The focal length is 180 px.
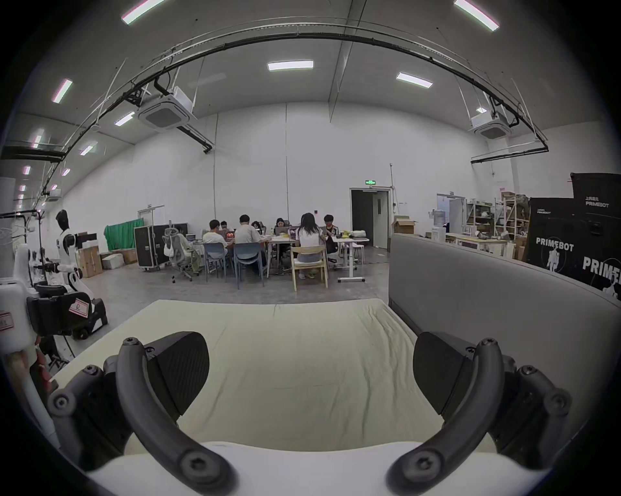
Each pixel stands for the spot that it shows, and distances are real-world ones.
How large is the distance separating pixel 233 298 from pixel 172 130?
301.23 inches

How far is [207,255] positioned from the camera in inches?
133.26

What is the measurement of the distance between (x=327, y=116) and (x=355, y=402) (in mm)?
7202

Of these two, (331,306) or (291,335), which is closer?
(291,335)

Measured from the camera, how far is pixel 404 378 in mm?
558

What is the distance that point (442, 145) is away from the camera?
569.7 cm

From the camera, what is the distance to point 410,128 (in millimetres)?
5555

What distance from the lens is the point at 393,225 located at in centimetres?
590.3

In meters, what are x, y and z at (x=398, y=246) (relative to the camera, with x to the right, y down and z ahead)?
(0.574, -0.015, 1.117)

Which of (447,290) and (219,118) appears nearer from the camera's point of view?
(447,290)

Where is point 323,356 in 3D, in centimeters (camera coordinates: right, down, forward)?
(6.2, 50.5, 76.7)

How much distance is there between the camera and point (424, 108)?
4.881m

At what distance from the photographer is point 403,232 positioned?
219.63 inches

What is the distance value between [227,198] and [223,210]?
43.8 centimetres

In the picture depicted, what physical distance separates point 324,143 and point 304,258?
4.608m

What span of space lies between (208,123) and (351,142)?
213.36 inches

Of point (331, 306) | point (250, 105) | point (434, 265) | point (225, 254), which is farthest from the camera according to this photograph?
point (250, 105)

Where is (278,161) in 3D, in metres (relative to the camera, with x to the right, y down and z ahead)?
(-1.055, -2.877, 5.633)

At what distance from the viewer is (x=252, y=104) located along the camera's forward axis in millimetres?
5095

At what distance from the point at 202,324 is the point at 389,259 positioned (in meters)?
4.884

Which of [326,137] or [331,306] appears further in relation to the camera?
[326,137]

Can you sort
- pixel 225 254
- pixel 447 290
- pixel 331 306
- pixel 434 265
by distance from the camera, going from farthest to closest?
pixel 225 254, pixel 331 306, pixel 434 265, pixel 447 290

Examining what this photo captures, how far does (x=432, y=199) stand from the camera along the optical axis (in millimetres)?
6051
